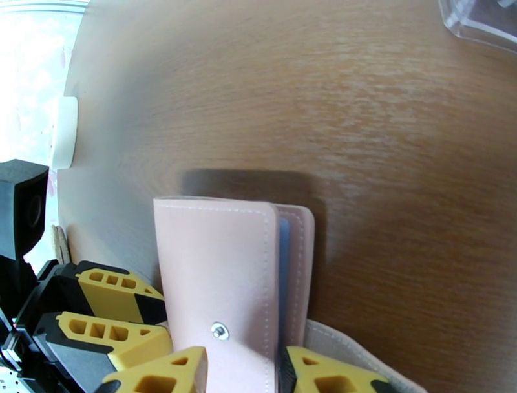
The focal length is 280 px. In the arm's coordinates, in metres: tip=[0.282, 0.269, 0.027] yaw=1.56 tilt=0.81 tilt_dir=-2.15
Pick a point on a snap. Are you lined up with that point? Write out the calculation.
Snap: at (220, 331)
Where the gripper would land if lowered straight down: (267, 346)
Error right in the image ≈ -0.024 m
Error up in the image ≈ -0.001 m
Image right, in the arm's axes = (cos(yaw), sin(yaw)) = (cos(1.56), sin(1.56)) = (0.011, 1.000)
Image up, in the arm's axes = (-sin(yaw), cos(yaw)) = (-1.000, 0.011)
Move = error right × image right + error up × image up = -0.024 × (0.011, 1.000) + (-0.001) × (-1.000, 0.011) = (0.001, -0.024) m
New position = tip + move = (0.282, 0.269) + (0.001, -0.024) = (0.283, 0.245) m
Distance to move = √(0.001² + (-0.024)²) = 0.024 m
Lined up (within 0.02 m)? 0.024 ≥ 0.02, so no
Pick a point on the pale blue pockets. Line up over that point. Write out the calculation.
Pale blue pockets: at (284, 271)
Where the gripper would land if lowered straight down: (267, 346)
Error right in the image ≈ 0.004 m
Error up in the image ≈ 0.029 m
Image right, in the arm's axes = (cos(yaw), sin(yaw)) = (cos(1.56), sin(1.56)) = (0.011, 1.000)
Image up, in the arm's axes = (-sin(yaw), cos(yaw)) = (-1.000, 0.011)
Move = error right × image right + error up × image up = 0.004 × (0.011, 1.000) + 0.029 × (-1.000, 0.011) = (-0.029, 0.004) m
New position = tip + move = (0.282, 0.269) + (-0.029, 0.004) = (0.253, 0.273) m
Distance to move = √((-0.029)² + 0.004²) = 0.029 m
Lined up before moving (within 0.02 m)? 0.029 ≥ 0.02, so no
